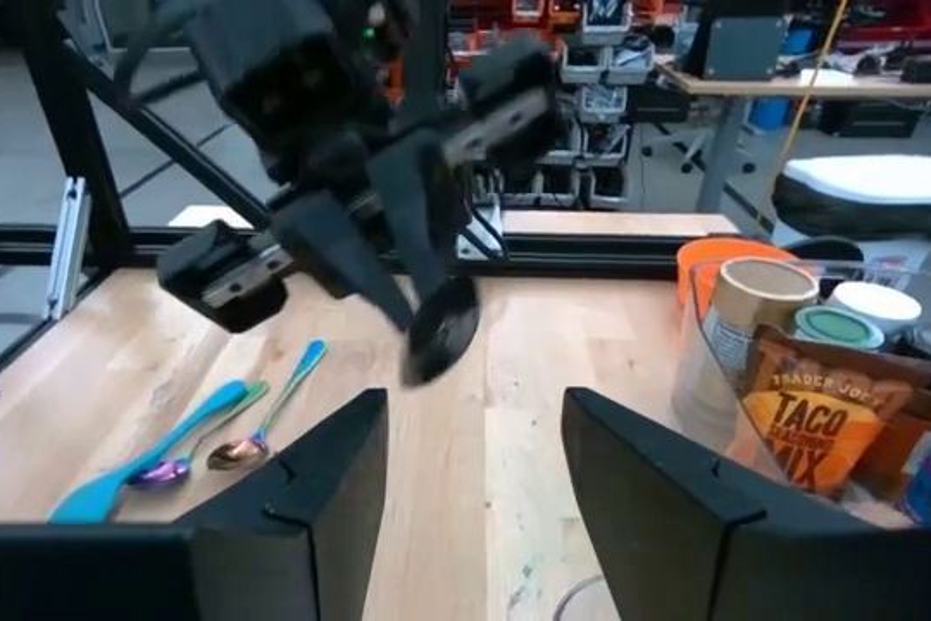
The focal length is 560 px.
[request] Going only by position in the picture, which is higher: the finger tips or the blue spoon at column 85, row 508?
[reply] the finger tips
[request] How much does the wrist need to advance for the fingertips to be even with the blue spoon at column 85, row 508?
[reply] 0.184 m
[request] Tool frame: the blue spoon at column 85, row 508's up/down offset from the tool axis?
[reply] down 0.178 m
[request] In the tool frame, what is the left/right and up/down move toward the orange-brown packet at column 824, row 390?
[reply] right 0.201 m and down 0.083 m
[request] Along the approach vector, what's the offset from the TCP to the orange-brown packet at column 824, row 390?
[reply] 0.161 m
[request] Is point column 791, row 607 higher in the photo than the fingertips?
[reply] no
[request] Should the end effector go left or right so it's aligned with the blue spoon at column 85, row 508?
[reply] left
